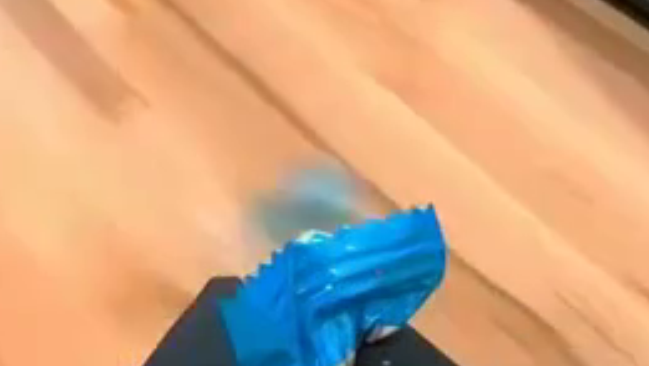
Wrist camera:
Compute the depth of the blue-and-white wrapped candy bar located at (329, 305) in camera coordinates.
87 millimetres.
How far away does the spot at pixel (307, 148) sit from the point where this was shot?
387 millimetres.
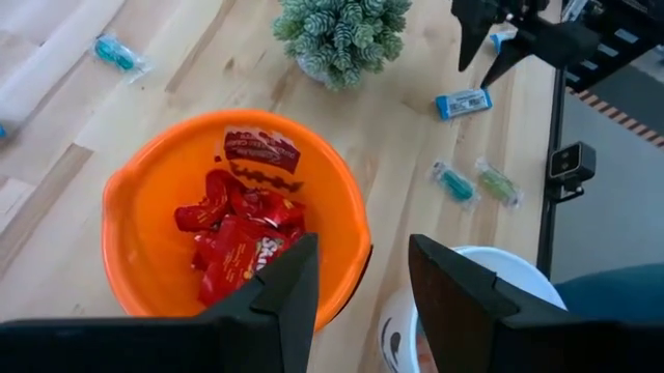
Compute the depth of the orange bowl located at (136, 219) in camera coordinates.
223 millimetres.
How far away does the spot at pixel (258, 36) sit from the point where this was shot?
429 millimetres.
